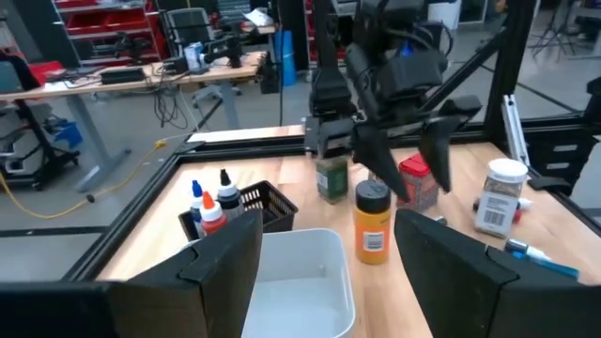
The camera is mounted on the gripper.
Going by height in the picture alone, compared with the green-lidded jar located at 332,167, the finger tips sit lower.
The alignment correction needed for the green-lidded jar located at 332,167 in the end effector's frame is 4 centimeters right and 11 centimeters down.
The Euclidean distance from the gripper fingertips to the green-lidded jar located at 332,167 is 40 centimeters.
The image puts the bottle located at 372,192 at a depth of 37 centimeters.
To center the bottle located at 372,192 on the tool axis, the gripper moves 7 centimeters right and 9 centimeters down.
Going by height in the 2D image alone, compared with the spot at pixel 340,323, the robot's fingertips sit higher.
